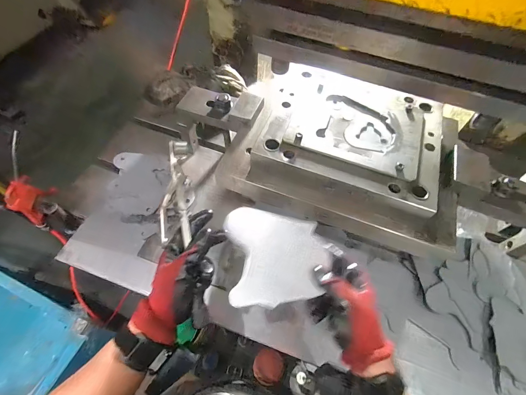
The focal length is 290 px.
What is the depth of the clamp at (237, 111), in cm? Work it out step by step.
Edges: (179, 101), (258, 114)
Physical size ≈ 17.5 cm
Apparent size = sqrt((258 - 179)^2 + (114 - 101)^2) = 80 px
Depth = focal length * physical size / apparent size = 290 * 17.5 / 80 = 63.4 cm
